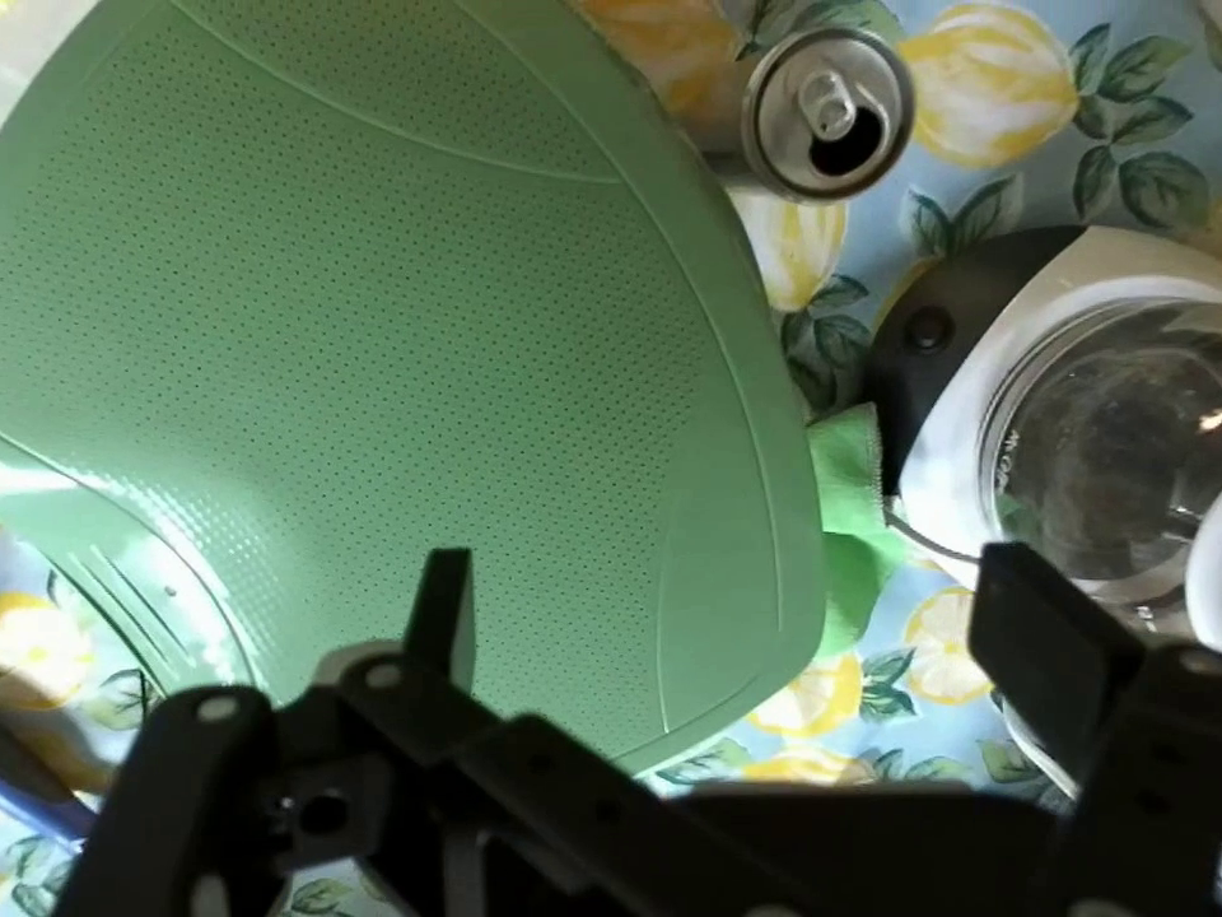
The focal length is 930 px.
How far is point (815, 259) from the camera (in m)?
0.461
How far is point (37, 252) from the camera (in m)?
0.234
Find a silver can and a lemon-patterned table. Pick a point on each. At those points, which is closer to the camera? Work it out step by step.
Silver can: pixel (831, 77), depth: about 31.3 cm
Lemon-patterned table: pixel (941, 643), depth: about 52.5 cm
Comparison: 31.3 < 52.5
Closer to the camera: silver can
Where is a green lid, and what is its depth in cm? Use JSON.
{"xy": [395, 333], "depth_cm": 23.5}
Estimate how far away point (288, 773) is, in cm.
11.0
